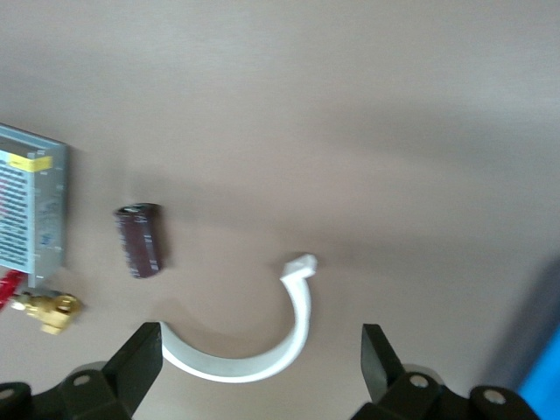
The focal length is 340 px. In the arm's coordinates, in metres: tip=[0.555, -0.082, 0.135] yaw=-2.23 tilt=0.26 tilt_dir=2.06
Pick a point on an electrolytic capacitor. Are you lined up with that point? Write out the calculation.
Electrolytic capacitor: pixel (140, 240)
Going straight down, the gripper lands at: (288, 233)
Gap right in the picture ≈ -0.125 m
Gap up in the picture ≈ -0.001 m
Picture right, in the arm's axes = (cos(yaw), sin(yaw)) = (cos(-2.23), sin(-2.23)) = (-0.612, -0.790)
Picture up, in the arm's axes = (-sin(yaw), cos(yaw)) = (0.790, -0.612)
Move = gap right · picture right + gap up · picture up = -0.125 · (-0.612, -0.790) + (-0.001) · (0.790, -0.612) = (0.076, 0.099) m
Goal = tip + move = (0.555, -0.082) + (0.076, 0.099) = (0.631, 0.017) m
Distance to move = √(0.076² + 0.099²) = 0.125 m
Lined up (within 0.02 m)? 0.125 ≥ 0.02, so no
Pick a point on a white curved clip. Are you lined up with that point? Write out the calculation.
White curved clip: pixel (254, 370)
Going straight down, the gripper lands at: (288, 233)
Gap right in the picture ≈ -0.034 m
Gap up in the picture ≈ -0.143 m
Picture right, in the arm's axes = (cos(yaw), sin(yaw)) = (cos(-2.23), sin(-2.23)) = (-0.612, -0.790)
Picture up, in the arm's axes = (-sin(yaw), cos(yaw)) = (0.790, -0.612)
Move = gap right · picture right + gap up · picture up = -0.034 · (-0.612, -0.790) + (-0.143) · (0.790, -0.612) = (-0.092, 0.114) m
Goal = tip + move = (0.555, -0.082) + (-0.092, 0.114) = (0.463, 0.032) m
Distance to move = √((-0.092)² + 0.114²) = 0.146 m
Lined up (within 0.02 m)? 0.146 ≥ 0.02, so no
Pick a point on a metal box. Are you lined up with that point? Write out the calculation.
Metal box: pixel (33, 206)
Going straight down, the gripper lands at: (288, 233)
Gap right in the picture ≈ -0.205 m
Gap up in the picture ≈ 0.033 m
Picture right, in the arm's axes = (cos(yaw), sin(yaw)) = (cos(-2.23), sin(-2.23)) = (-0.612, -0.790)
Picture up, in the arm's axes = (-sin(yaw), cos(yaw)) = (0.790, -0.612)
Move = gap right · picture right + gap up · picture up = -0.205 · (-0.612, -0.790) + 0.033 · (0.790, -0.612) = (0.152, 0.142) m
Goal = tip + move = (0.555, -0.082) + (0.152, 0.142) = (0.707, 0.060) m
Distance to move = √(0.152² + 0.142²) = 0.208 m
Lined up (within 0.02 m)? 0.208 ≥ 0.02, so no
